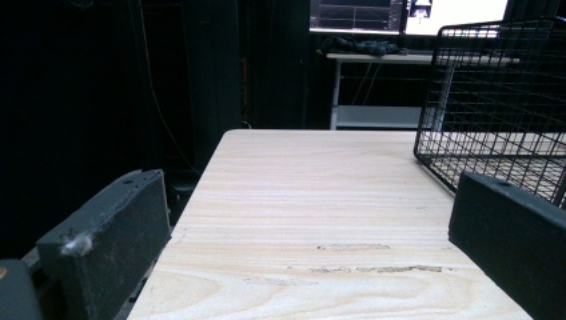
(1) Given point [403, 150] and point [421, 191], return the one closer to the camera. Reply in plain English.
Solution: Of the two, point [403, 150] and point [421, 191], the one nearest the camera is point [421, 191].
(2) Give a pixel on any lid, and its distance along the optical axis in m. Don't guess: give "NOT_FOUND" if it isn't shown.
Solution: NOT_FOUND
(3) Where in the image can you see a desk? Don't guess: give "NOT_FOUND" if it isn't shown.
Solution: [321, 194]
